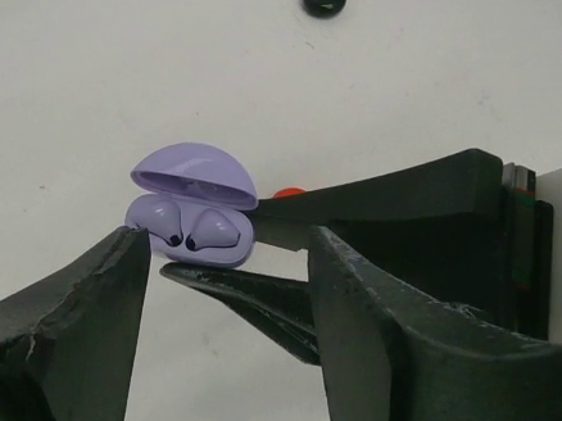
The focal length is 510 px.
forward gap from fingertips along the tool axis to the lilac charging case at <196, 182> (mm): 30
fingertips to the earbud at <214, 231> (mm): 31
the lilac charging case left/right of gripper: left
